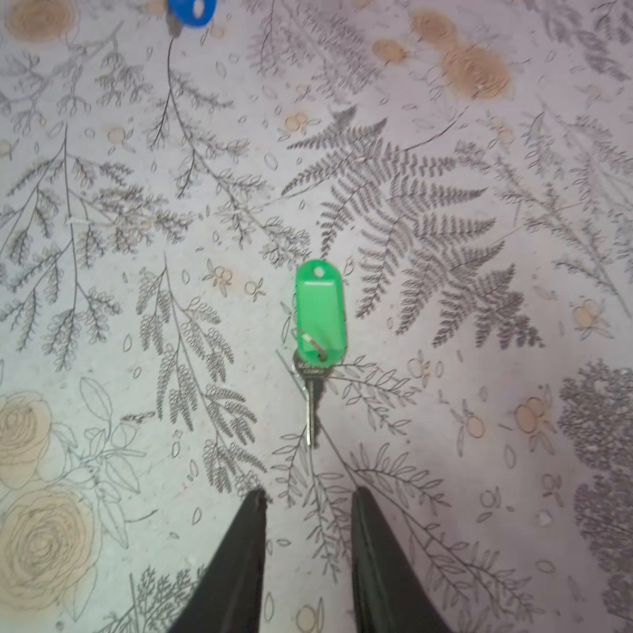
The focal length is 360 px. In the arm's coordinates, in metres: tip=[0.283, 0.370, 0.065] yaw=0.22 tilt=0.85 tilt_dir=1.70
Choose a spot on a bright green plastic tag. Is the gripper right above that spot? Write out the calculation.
Bright green plastic tag: at (319, 280)
Going straight down, the gripper lands at: (292, 493)
Gap right in the picture ≈ 0.012 m
Gap up in the picture ≈ 0.084 m
Picture right, in the arm's axes = (cos(yaw), sin(yaw)) = (cos(0.22), sin(0.22)) = (0.976, 0.218)
Picture up, in the arm's axes = (-sin(yaw), cos(yaw)) = (-0.218, 0.976)
Move = gap right × picture right + gap up × picture up = 0.012 × (0.976, 0.218) + 0.084 × (-0.218, 0.976) = (-0.007, 0.085) m
New position = tip + move = (0.283, 0.370) + (-0.007, 0.085) = (0.276, 0.455) m
Length of the move = √((-0.007)² + 0.085²) = 0.085 m
Lined up (within 0.02 m)? 0.085 ≥ 0.02, so no
